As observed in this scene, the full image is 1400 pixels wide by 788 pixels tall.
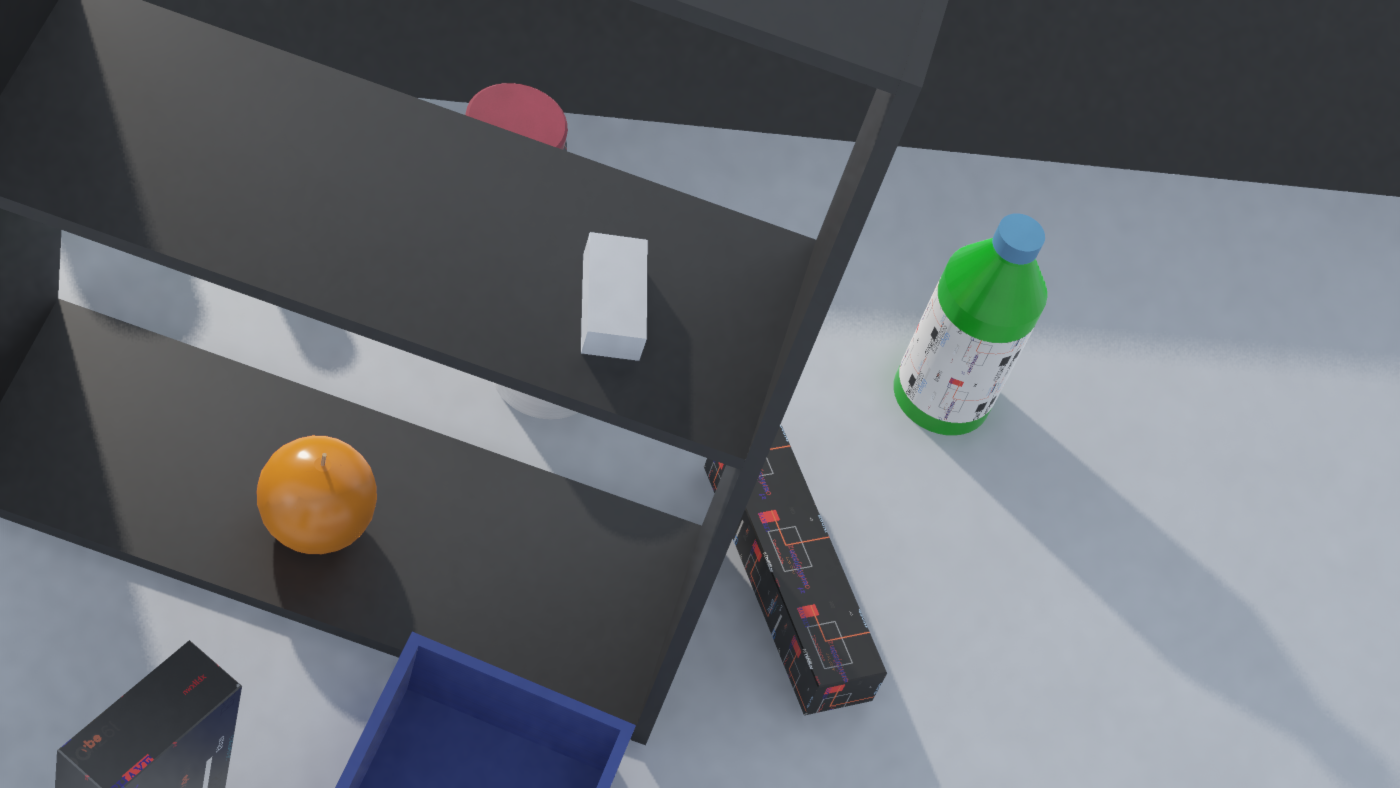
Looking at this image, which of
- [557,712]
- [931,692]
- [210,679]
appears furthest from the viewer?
[931,692]

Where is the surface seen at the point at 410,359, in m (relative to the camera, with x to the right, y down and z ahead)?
(-0.185, -0.022, 1.730)

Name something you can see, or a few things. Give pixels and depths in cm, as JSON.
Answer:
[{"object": "block", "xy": [614, 296], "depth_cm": 138.8}]

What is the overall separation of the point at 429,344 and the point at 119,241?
0.165 m

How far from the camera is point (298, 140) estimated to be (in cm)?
142.8

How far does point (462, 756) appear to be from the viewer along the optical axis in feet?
5.148

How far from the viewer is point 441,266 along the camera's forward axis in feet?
4.591

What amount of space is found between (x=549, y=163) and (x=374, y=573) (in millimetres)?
306

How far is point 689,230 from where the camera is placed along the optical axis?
1450 mm

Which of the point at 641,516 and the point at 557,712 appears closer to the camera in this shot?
the point at 557,712

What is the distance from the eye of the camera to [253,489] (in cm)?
163.6

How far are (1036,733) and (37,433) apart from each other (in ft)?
2.082

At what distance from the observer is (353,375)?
5.621ft

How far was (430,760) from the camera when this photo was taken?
1.563 meters

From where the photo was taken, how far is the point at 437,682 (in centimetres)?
157.0

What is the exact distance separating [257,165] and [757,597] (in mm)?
450

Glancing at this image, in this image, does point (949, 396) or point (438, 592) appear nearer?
point (438, 592)

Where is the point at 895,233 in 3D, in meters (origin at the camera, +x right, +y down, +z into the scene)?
(0.136, -0.112, 1.884)
